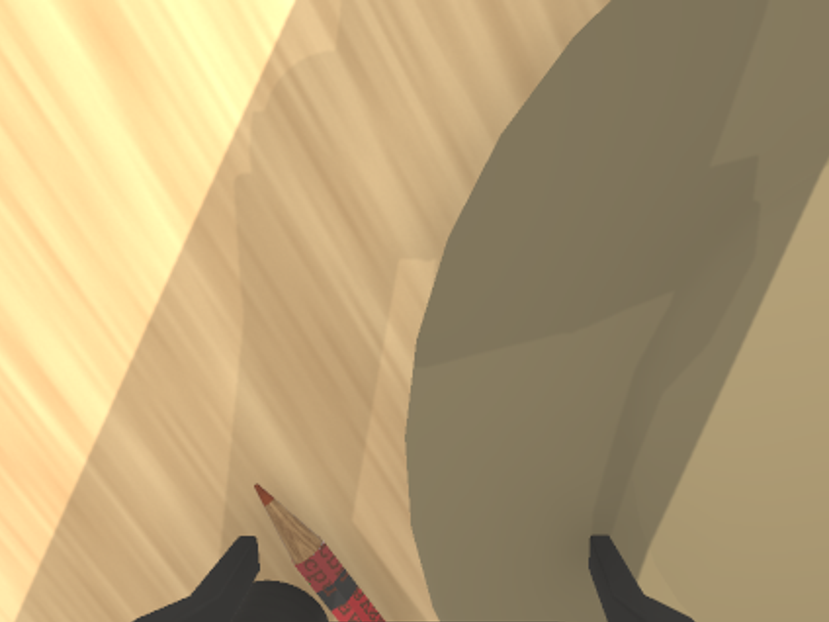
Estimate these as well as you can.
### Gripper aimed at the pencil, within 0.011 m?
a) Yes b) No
b

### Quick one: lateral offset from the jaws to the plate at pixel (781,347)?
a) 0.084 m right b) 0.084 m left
a

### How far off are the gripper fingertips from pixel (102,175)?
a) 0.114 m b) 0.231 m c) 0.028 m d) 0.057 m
a

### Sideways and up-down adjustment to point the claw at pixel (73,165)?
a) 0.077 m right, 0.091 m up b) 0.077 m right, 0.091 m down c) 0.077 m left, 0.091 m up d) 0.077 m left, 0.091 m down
c

